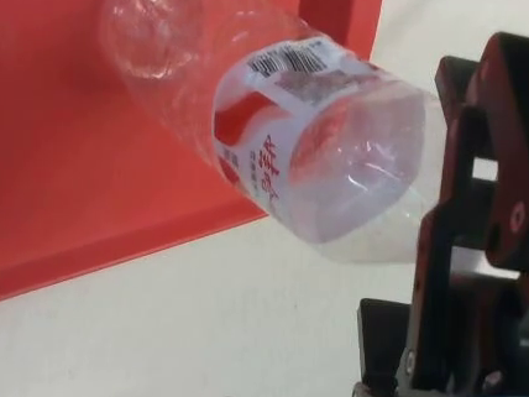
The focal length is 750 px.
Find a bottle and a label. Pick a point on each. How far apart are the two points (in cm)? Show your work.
Bottle: at (328, 140), depth ~ 25.4 cm
Label: at (278, 89), depth ~ 26.9 cm
Offset in the image plane ~ 2.8 cm
Depth offset = 26.9 - 25.4 = 1.5 cm
Total distance = sqrt(offset in the image plane**2 + depth offset**2) = sqrt(2.8**2 + 1.5**2) = 3.2 cm
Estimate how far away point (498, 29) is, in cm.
53.9
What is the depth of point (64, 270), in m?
0.401
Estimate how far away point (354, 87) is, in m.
0.265
